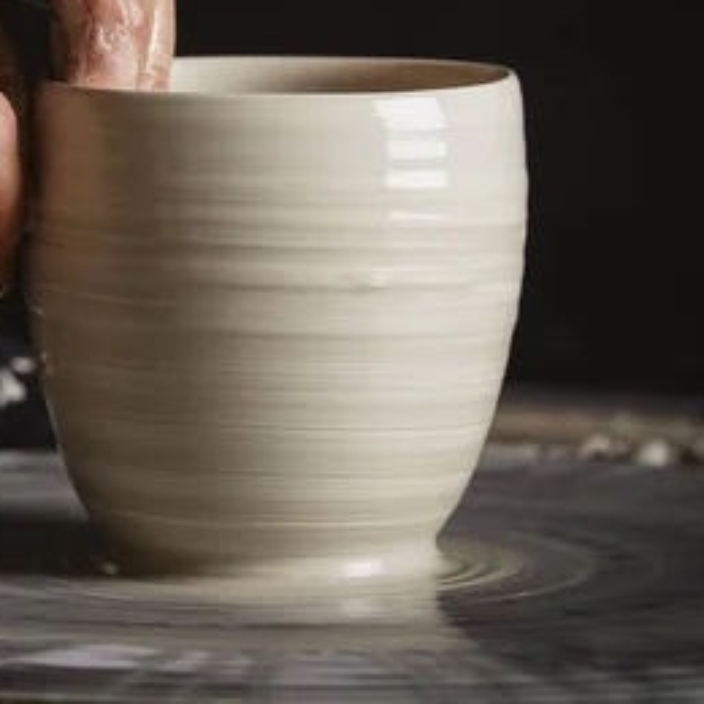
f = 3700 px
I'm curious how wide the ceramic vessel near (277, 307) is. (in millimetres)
It measures about 118 mm.
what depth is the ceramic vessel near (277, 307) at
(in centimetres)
The depth is 82.7 cm.
